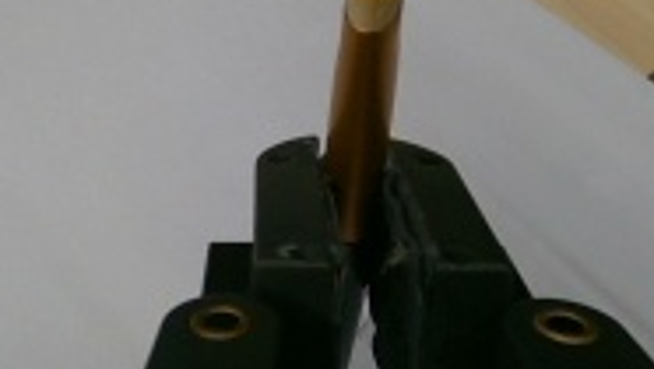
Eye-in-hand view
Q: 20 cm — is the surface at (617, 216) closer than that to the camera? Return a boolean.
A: false
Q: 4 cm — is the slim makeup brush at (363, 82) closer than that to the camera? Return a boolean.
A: false
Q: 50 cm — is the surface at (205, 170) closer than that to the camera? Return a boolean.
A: true
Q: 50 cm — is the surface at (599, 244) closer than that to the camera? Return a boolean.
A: true
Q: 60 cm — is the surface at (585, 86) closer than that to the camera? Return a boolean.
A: true
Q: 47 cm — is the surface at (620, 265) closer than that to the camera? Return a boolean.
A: true
